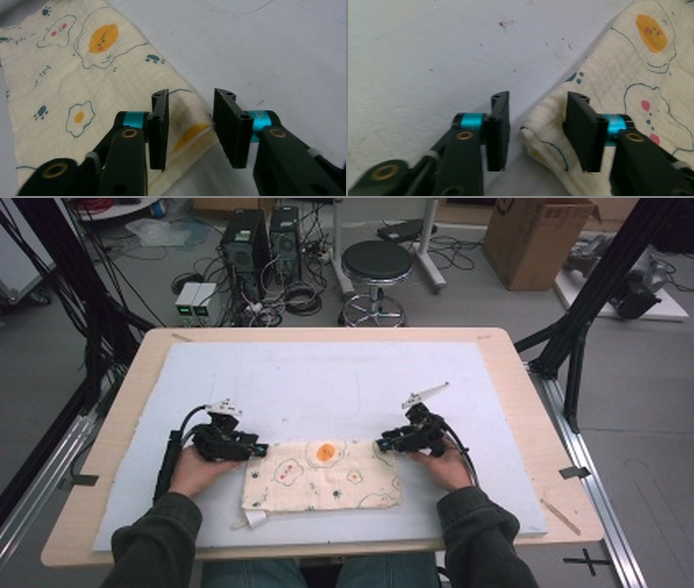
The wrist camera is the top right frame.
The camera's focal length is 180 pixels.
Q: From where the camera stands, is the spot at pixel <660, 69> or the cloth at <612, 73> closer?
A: the cloth at <612, 73>
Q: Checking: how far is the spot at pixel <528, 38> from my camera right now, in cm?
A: 14.4 cm
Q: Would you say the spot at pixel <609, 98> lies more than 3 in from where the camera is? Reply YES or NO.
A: YES
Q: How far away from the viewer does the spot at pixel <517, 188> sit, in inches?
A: 3.8 in
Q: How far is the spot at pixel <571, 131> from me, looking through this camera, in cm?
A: 8.6 cm
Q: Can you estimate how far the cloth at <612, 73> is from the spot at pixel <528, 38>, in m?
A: 0.069 m
